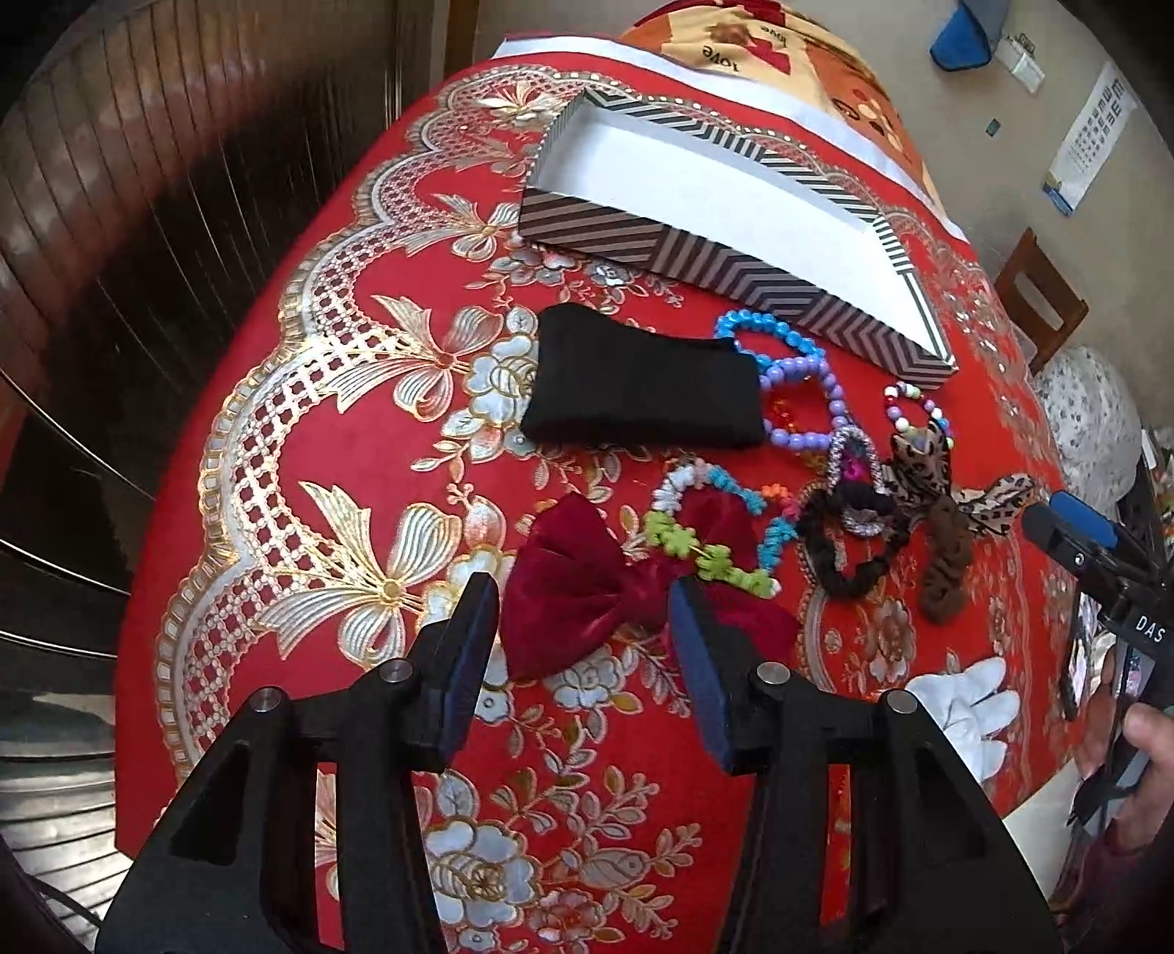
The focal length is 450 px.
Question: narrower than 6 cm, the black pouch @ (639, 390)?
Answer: yes

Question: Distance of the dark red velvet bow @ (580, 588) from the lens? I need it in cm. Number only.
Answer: 15.0

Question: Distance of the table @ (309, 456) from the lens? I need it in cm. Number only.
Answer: 16.2

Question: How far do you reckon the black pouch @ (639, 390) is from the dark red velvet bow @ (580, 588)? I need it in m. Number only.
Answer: 0.079

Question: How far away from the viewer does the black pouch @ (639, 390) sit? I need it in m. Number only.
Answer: 0.174

